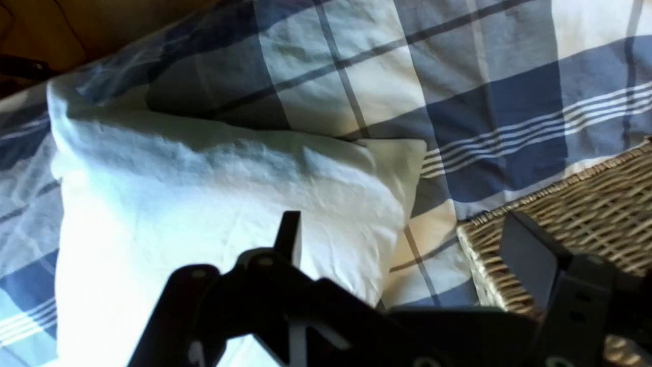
Operator: Find the distance between the surface at column 240, row 203 and the camera. Report lengths in centimetres.
Robot: 40.0 cm
Operator: Find the distance between the surface at column 472, row 193 and the camera. Report lengths in centimetres.
Robot: 50.0 cm
Operator: Find the distance between the surface at column 365, row 294 and the camera. Report lengths in centimetres.
Robot: 48.6 cm
Operator: Find the distance between the surface at column 633, row 289 and the camera. Report lengths in centimetres.
Robot: 11.1 cm
Operator: Find the distance between the surface at column 113, row 194 and the camera. Report lengths in centimetres.
Robot: 39.8 cm
Operator: Find the distance between the surface at column 42, row 162 and the camera. Report lengths in centimetres.
Robot: 49.7 cm
Operator: I'd like the distance from the camera to the surface at column 205, row 131. Report lengths in centimetres.
Robot: 39.9 cm
Operator: Kindly provide the distance between the surface at column 633, row 289 and the surface at column 42, row 162. Report lengths in centimetres.
Robot: 61.1 cm
